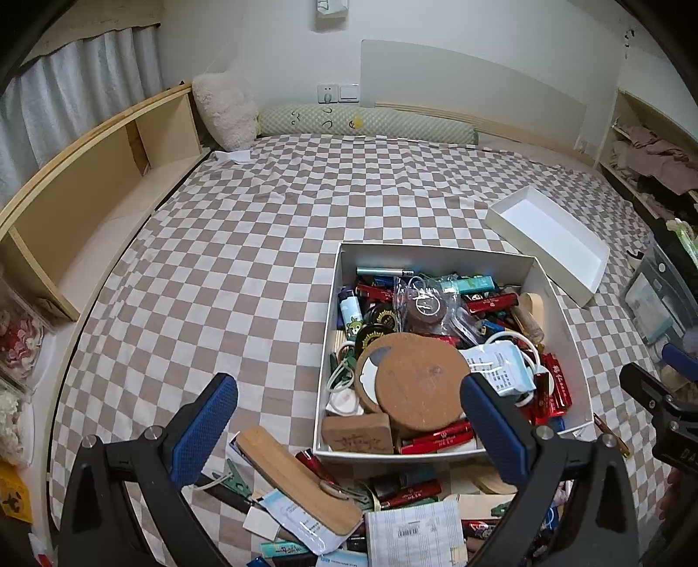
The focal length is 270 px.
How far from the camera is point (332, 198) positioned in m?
0.609

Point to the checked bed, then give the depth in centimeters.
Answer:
[262,244], 51.2 centimeters

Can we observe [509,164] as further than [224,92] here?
Yes

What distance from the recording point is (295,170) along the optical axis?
70.7cm

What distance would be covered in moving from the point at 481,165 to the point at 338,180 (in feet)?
1.747

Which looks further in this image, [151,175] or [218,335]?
[151,175]

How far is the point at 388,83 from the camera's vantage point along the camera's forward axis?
2.724 feet

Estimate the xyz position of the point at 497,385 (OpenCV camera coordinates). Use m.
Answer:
(0.154, 0.088, 0.232)

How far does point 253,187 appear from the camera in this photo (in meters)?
0.634

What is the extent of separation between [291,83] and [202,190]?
64.7cm

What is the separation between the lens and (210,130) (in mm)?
707

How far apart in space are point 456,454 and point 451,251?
0.871ft

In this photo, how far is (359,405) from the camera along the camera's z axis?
0.833ft

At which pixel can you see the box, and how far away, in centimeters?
(559, 316), 28.0 centimeters

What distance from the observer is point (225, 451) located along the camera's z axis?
27.1cm

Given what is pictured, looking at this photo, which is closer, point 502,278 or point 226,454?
point 226,454

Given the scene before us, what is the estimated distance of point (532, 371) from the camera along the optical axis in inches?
10.36

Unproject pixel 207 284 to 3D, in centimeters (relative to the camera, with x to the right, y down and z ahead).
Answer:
(-25.2, -2.6, 44.0)

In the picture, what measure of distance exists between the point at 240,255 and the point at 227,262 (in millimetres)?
29
